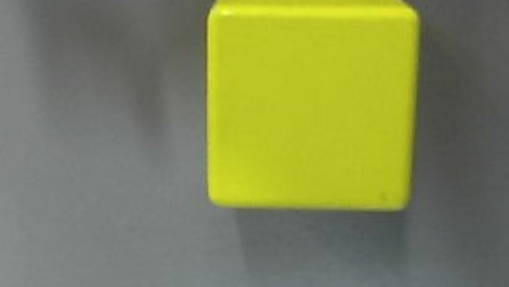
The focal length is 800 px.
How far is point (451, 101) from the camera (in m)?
0.241
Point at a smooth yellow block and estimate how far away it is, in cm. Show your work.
Position in the image: (311, 64)
Edges: (209, 95), (416, 99)
Size in pixels = √((416 - 209)² + (99 - 95)²) = 207 px
Real size ≈ 4.9 cm
Depth = focal length × real size / size in pixels = 800 × 4.9 / 207 = 18.9 cm
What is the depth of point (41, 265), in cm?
25.6
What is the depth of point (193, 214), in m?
0.251
